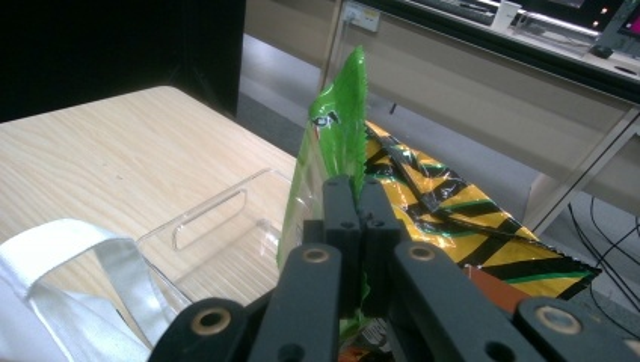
[request] Find the distance between pixel x=563, y=89 and the camera.
(A) 165.0 inches (B) 44.8 inches (C) 316.7 inches (D) 86.0 inches
[reply] B
[request] Find the depth of pixel x=379, y=64.
(A) 58.3 inches (B) 21.6 inches (C) 35.5 inches
[reply] A
[request] What's the distance from my viewpoint to pixel x=542, y=219?
(A) 53.8 inches (B) 108.8 inches
[reply] A
[request] How far off is pixel x=107, y=311 from whoever took this picture?
(A) 4.8 inches (B) 7.9 inches
[reply] B
[request] Say the depth of pixel x=468, y=35.
(A) 10.9 inches (B) 55.7 inches (C) 32.4 inches (D) 18.8 inches
[reply] C
[request] Determine whether pixel x=610, y=175 is positioned farther from the camera than pixel x=355, y=303.
(A) No (B) Yes
[reply] B
[request] Estimate the real-world distance between pixel x=107, y=311 and pixel x=379, y=64.
(A) 29.0 inches (B) 58.1 inches (C) 116.2 inches (D) 14.5 inches
[reply] B
